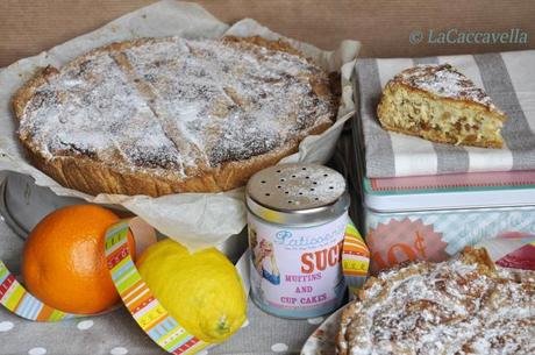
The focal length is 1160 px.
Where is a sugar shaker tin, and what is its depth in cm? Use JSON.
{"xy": [297, 239], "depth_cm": 80.0}
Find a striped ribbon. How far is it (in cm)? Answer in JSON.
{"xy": [144, 297], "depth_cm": 78.8}
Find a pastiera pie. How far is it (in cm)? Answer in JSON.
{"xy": [171, 114], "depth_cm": 93.2}
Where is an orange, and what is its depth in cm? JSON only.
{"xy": [71, 260], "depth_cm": 80.8}
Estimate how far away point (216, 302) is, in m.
0.79
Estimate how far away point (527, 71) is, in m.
0.91
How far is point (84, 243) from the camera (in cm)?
81.6
